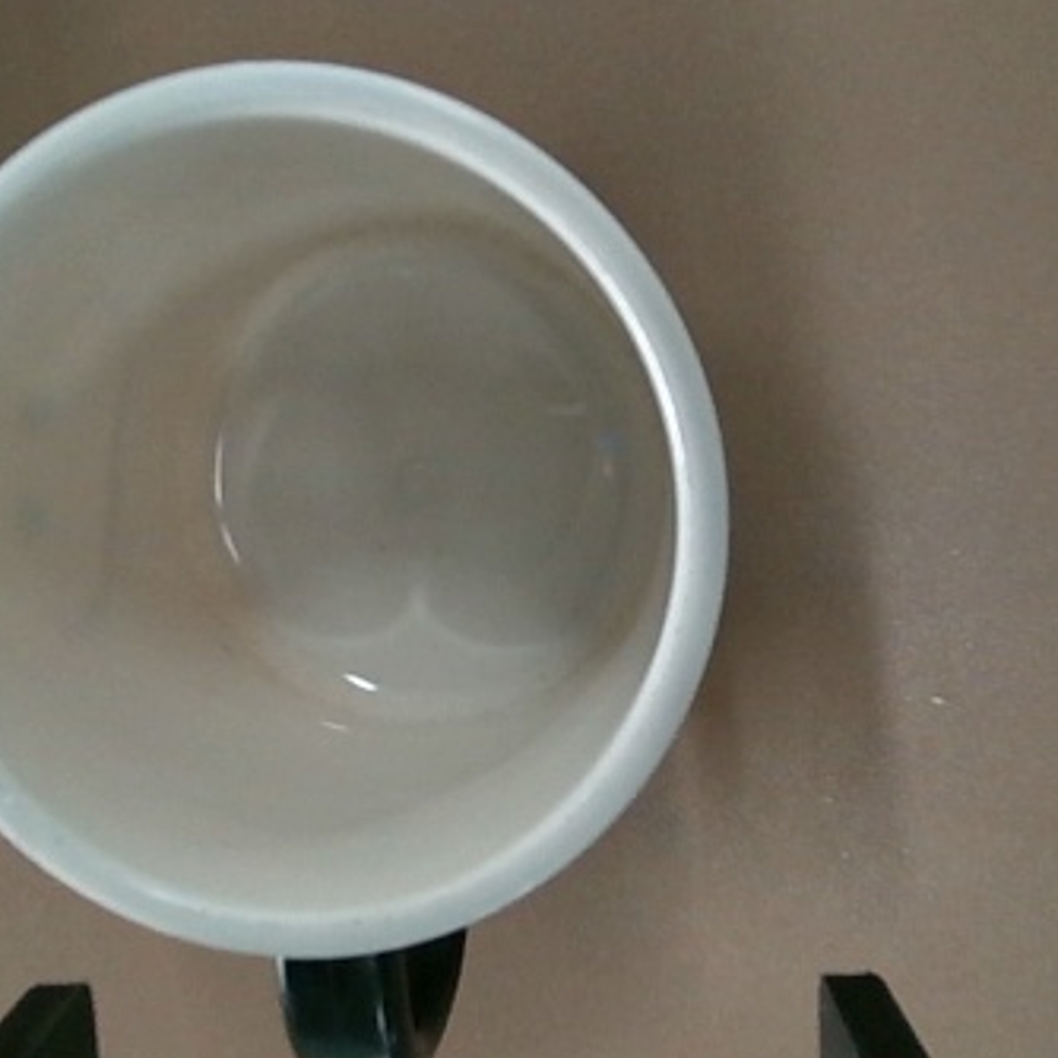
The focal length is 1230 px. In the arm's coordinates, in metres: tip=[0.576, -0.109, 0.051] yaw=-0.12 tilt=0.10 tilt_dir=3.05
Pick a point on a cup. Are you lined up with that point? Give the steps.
Cup: at (293, 464)
Where the gripper would land: (470, 970)
Offset right in the image ≈ -0.037 m
Offset up in the image ≈ 0.068 m
Image right, in the arm's axes = (cos(yaw), sin(yaw)) = (cos(-0.12), sin(-0.12)) = (0.993, -0.120)
Image up, in the arm's axes = (-sin(yaw), cos(yaw)) = (0.120, 0.993)
Move = offset right × image right + offset up × image up = -0.037 × (0.993, -0.120) + 0.068 × (0.120, 0.993) = (-0.029, 0.072) m
Target = tip + move = (0.576, -0.109) + (-0.029, 0.072) = (0.547, -0.037) m
Distance to move = √((-0.029)² + 0.072²) = 0.078 m
Lined up (within 0.02 m)? 0.078 ≥ 0.02, so no
